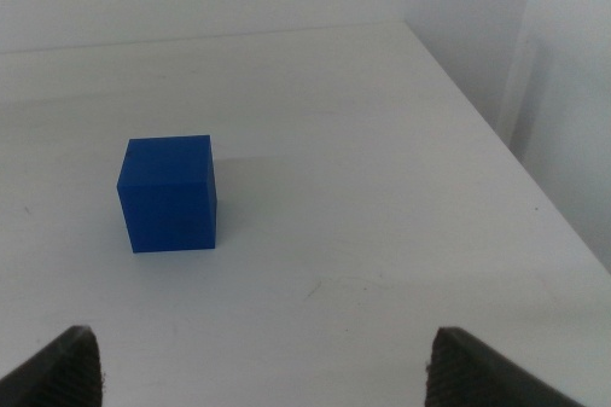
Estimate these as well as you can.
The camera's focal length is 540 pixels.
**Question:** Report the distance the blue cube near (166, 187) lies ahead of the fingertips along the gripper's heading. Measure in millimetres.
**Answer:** 188

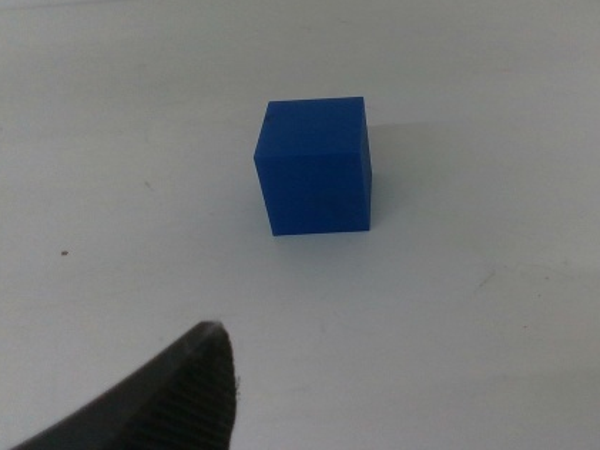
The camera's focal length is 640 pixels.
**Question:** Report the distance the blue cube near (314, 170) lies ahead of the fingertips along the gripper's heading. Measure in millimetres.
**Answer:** 190

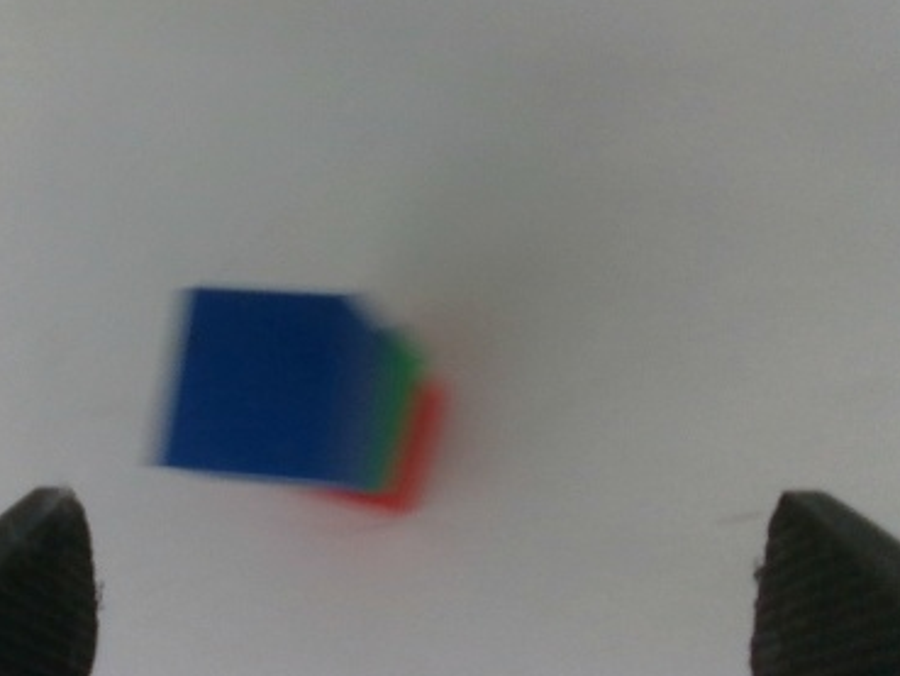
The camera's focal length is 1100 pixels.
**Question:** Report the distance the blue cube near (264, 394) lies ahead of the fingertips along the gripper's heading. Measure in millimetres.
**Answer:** 172

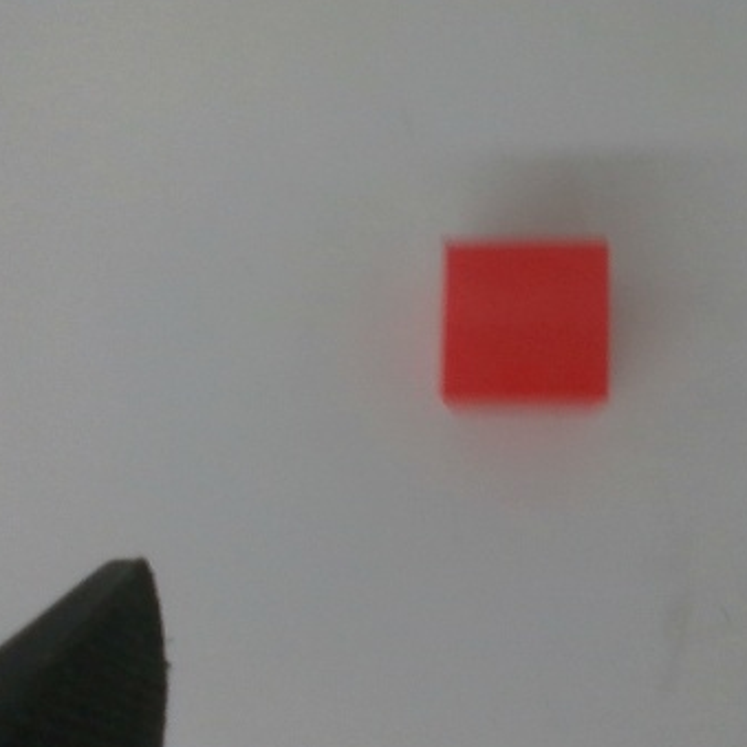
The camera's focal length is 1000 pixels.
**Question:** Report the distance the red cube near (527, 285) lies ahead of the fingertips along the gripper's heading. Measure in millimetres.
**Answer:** 183

